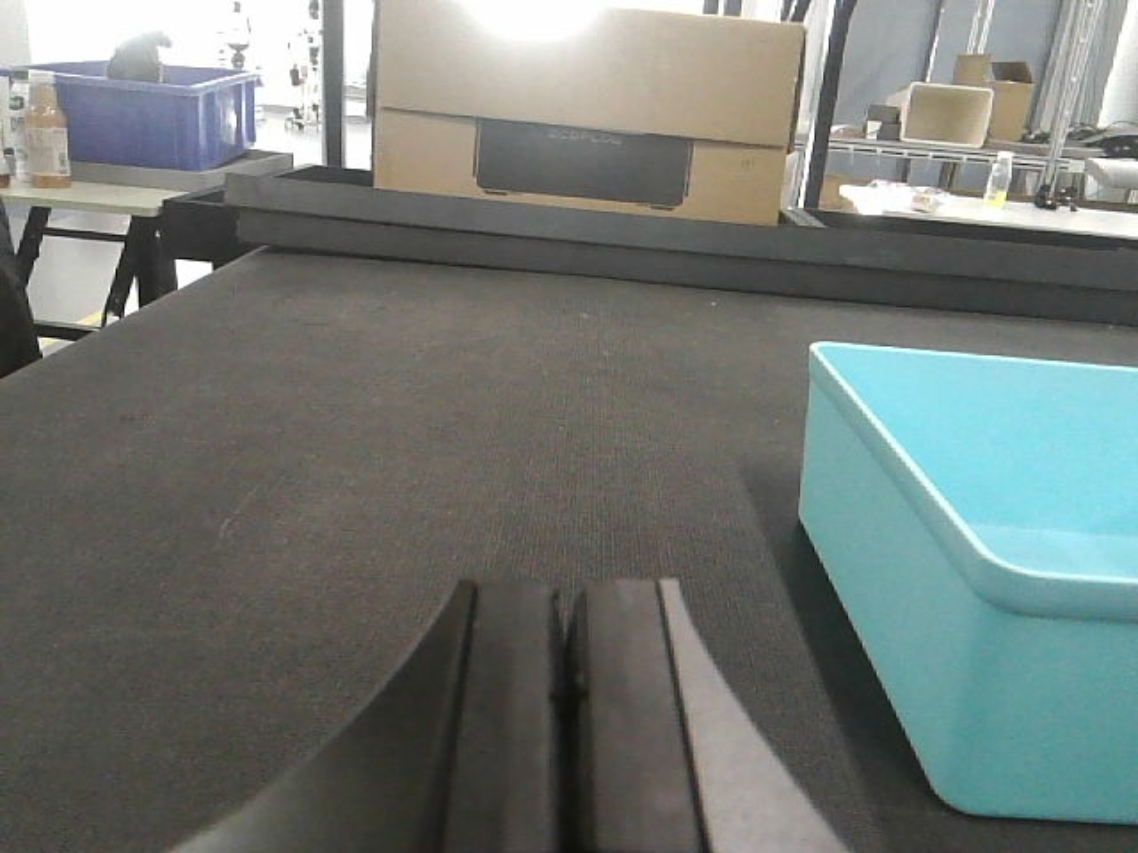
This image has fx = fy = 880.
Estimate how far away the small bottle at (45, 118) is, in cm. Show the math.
Actual size ≈ 18.1 cm
Edges: (42, 71), (51, 188)
Size in the image = √((51 - 42)² + (188 - 71)²) = 117 px
Distance = focal length · actual size / size in the image = 880 · 18.1 / 117 = 136.1 cm
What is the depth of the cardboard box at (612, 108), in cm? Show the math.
Actual size ≈ 45.4 cm
Edges: (379, 87), (793, 125)
Size in the image = √((793 - 379)² + (125 - 87)²) = 416 px
Distance = focal length · actual size / size in the image = 880 · 45.4 / 416 = 96.0 cm
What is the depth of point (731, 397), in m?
0.677
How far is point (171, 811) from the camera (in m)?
0.281
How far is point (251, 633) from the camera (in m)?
0.365
